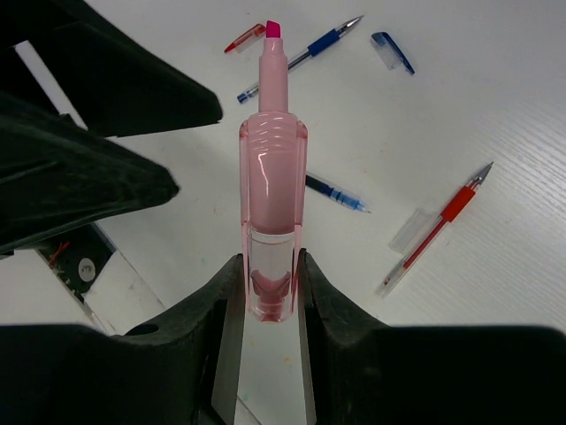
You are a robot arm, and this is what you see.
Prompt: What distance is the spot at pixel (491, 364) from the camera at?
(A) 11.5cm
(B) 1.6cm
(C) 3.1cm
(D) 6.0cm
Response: (C)

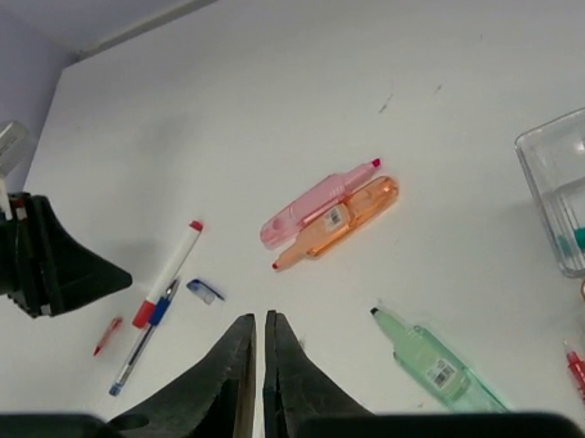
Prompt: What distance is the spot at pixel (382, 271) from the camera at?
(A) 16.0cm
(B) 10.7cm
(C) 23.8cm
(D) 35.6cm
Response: (D)

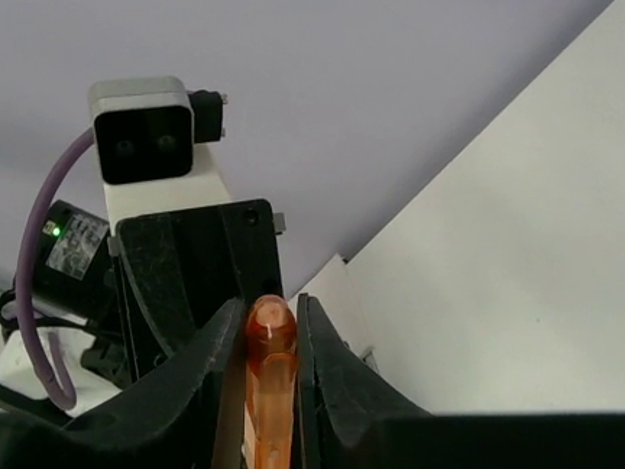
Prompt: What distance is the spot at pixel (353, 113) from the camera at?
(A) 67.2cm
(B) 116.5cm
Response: (A)

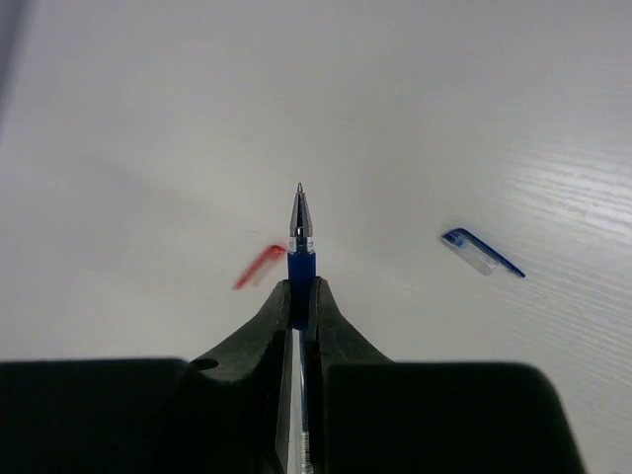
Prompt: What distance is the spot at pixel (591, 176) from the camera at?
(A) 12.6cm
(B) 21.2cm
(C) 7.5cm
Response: (B)

